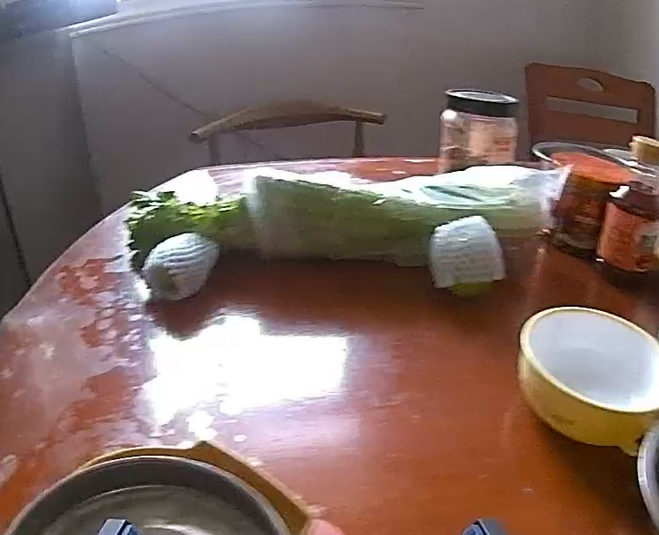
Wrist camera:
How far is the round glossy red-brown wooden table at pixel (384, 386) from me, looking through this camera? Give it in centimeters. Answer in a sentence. The round glossy red-brown wooden table at pixel (384, 386) lies at roughly 36.4cm from the camera.
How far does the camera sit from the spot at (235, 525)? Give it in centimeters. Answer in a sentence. Seen from the camera, the spot at (235, 525) lies at a depth of 22.5cm.
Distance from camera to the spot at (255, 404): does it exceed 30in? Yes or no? No
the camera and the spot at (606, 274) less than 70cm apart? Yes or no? Yes
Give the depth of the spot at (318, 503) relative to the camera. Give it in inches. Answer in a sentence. The depth of the spot at (318, 503) is 10.9in.
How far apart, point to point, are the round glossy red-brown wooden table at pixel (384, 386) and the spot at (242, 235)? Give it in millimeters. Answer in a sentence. From the round glossy red-brown wooden table at pixel (384, 386) to the spot at (242, 235) it is 211mm.
